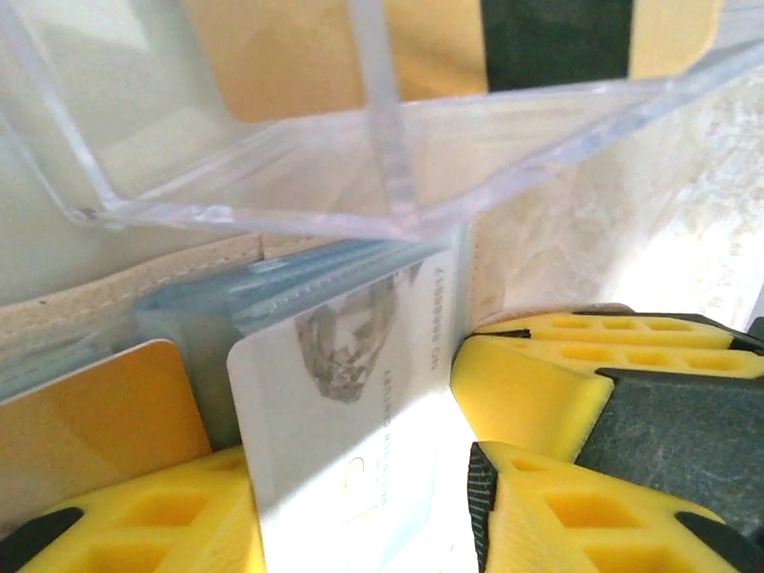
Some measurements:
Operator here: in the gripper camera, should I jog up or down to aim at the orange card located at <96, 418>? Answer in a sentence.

Seen from the hand camera, aiming at the orange card located at <96, 418> calls for a shift up.

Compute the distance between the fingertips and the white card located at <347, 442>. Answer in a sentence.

The straight-line distance between the gripper tips and the white card located at <347, 442> is 0.3 in.

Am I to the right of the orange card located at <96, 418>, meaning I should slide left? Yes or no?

yes

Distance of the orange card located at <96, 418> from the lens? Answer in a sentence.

The range from the camera to the orange card located at <96, 418> is 2.6 in.

